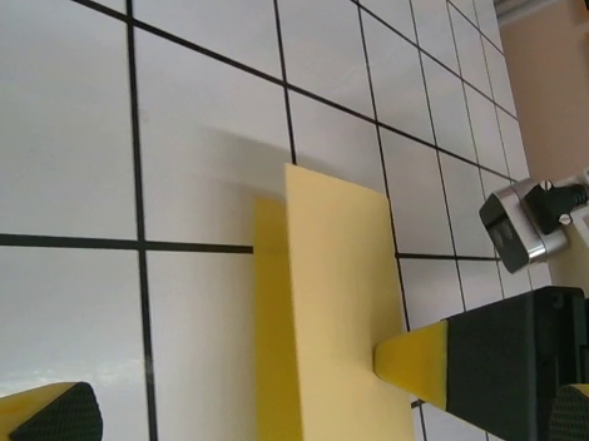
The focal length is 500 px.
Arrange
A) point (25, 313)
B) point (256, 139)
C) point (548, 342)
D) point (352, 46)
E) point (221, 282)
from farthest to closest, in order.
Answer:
point (352, 46), point (256, 139), point (221, 282), point (548, 342), point (25, 313)

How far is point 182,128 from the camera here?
0.229 metres

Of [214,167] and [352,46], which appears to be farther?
[352,46]

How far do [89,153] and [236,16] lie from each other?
12.8 centimetres

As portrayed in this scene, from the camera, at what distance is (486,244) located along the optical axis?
48.2cm

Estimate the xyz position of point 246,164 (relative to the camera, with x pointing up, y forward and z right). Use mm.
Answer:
(28, 254, -24)

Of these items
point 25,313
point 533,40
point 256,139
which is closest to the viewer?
point 25,313

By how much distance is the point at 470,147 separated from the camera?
50.9cm

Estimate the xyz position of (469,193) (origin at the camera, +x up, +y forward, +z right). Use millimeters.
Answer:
(26, 477, 171)

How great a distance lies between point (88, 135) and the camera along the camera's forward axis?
0.193m

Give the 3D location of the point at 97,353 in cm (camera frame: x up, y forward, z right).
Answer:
(-4.7, 17.7, -6.9)

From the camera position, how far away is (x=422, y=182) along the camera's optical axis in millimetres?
404

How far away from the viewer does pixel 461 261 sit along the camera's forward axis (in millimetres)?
429

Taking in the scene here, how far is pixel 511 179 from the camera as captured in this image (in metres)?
0.595

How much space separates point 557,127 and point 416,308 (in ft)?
1.612

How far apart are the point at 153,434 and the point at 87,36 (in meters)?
0.157

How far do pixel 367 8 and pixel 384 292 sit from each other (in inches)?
10.09

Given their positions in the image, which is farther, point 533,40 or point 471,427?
point 533,40

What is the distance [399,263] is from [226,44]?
18.5cm

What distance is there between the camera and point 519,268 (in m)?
0.261

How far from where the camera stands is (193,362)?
0.205 m

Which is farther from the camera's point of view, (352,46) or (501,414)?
(352,46)

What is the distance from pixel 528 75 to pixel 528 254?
584mm
